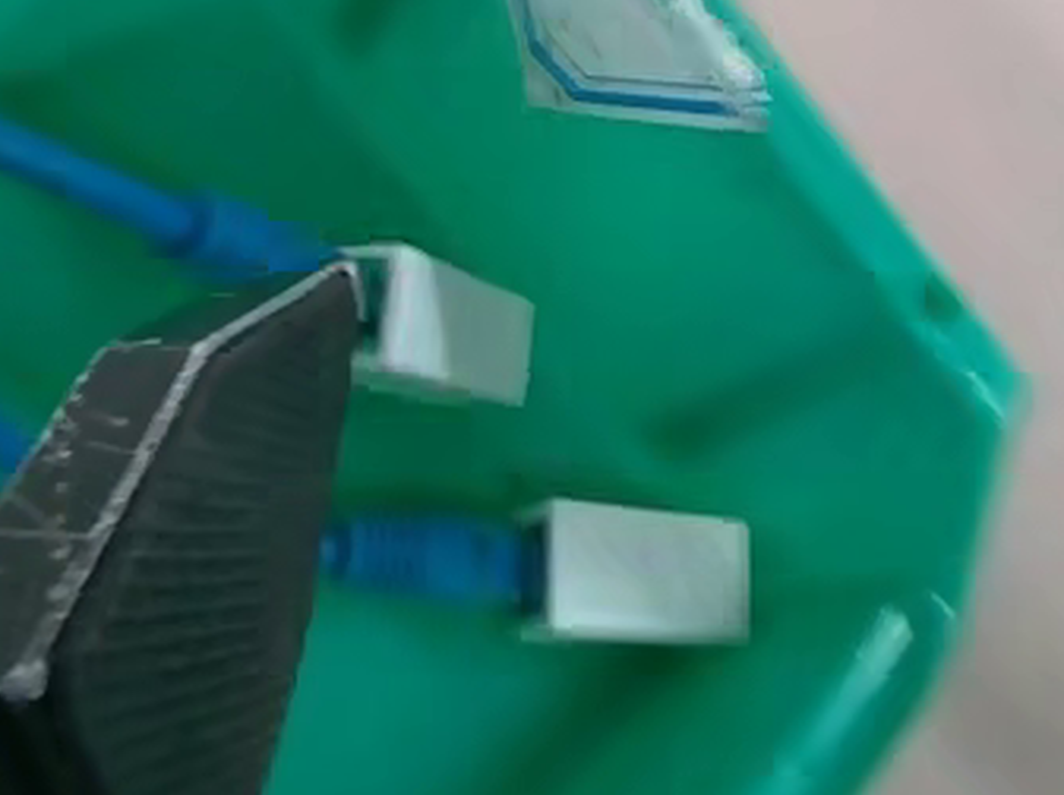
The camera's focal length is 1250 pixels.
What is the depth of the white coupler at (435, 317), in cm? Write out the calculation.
Actual size ≈ 2.0 cm
Edges: (428, 395), (440, 263)
Apparent size = √((440 − 428)² + (395 − 263)²) = 133 px
Distance = focal length × actual size / apparent size = 1250 × 2.0 / 133 = 18.8 cm
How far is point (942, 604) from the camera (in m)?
0.186
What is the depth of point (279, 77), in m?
0.208
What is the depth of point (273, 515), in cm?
8.0
